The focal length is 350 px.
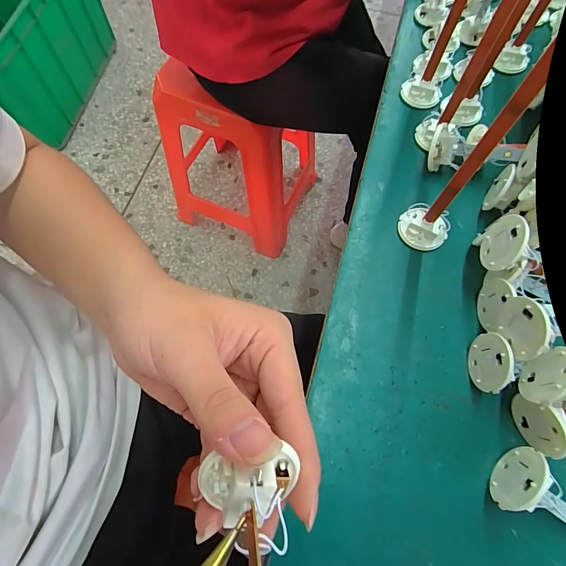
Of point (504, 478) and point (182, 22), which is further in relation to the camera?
point (182, 22)

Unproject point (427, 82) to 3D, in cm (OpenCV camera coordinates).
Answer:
(14.0, -19.4, 34.1)

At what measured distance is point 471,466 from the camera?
23.0cm

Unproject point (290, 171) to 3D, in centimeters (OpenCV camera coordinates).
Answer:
(2.8, -40.6, 128.1)

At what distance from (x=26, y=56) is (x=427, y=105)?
4.197 ft

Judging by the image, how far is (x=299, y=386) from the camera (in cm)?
15.5

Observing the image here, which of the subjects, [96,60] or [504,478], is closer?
[504,478]

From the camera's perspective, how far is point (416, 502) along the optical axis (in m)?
0.222

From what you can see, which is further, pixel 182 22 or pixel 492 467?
pixel 182 22

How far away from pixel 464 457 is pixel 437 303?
0.107 meters

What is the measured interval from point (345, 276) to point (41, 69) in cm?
136.4

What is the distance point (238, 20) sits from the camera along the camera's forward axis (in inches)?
20.86

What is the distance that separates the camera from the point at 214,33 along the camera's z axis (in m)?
0.551

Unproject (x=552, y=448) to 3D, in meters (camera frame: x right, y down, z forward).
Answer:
(0.162, 0.100, 0.212)

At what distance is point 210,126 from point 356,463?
0.718 meters

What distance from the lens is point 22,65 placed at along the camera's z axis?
1.068 m

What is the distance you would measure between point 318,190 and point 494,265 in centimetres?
104.5

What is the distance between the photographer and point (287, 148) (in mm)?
1285

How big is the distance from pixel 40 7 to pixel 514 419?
1.568m

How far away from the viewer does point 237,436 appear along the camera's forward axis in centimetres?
11.9

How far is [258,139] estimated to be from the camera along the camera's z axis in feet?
2.501

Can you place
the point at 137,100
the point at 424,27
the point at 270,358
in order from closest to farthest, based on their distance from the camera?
1. the point at 270,358
2. the point at 424,27
3. the point at 137,100

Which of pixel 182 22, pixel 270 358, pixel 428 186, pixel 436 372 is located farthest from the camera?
pixel 182 22
